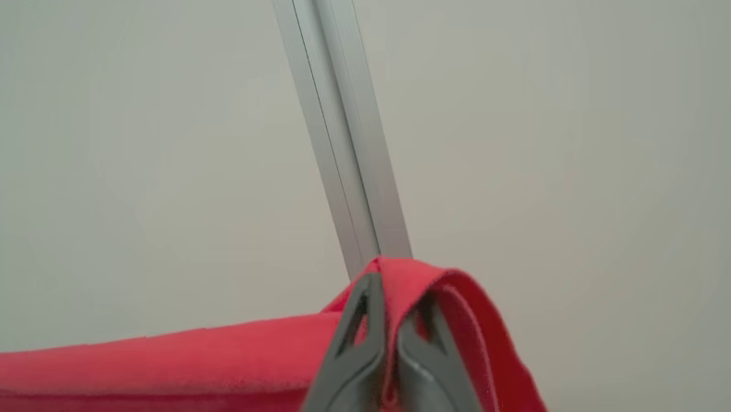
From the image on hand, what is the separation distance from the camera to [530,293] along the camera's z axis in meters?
0.398

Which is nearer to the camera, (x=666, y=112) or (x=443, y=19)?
(x=666, y=112)

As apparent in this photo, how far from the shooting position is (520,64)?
37.3cm

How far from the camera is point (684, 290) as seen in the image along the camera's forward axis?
1.136 feet

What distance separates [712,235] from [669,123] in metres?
0.091

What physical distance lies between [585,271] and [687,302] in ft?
0.264

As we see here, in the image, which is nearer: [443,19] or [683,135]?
[683,135]

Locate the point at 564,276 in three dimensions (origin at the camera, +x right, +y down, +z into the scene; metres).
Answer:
(0.171, 0.060, 0.383)

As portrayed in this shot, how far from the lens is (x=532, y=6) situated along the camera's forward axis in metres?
0.361

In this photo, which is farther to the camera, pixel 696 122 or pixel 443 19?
pixel 443 19

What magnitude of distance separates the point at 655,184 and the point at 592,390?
0.615 ft

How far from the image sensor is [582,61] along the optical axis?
0.353m

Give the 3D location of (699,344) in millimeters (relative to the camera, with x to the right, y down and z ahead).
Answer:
(270, 112, 347)

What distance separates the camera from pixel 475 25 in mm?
384

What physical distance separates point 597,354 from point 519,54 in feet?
0.861

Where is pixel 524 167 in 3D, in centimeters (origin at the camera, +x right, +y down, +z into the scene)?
(13.6, -3.3, 38.8)

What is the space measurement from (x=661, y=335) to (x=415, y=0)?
1.139 feet

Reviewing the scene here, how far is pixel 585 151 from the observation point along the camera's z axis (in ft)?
1.187

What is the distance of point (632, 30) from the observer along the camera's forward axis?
33.6 centimetres

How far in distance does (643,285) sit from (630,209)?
64mm

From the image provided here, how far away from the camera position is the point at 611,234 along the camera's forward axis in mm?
363
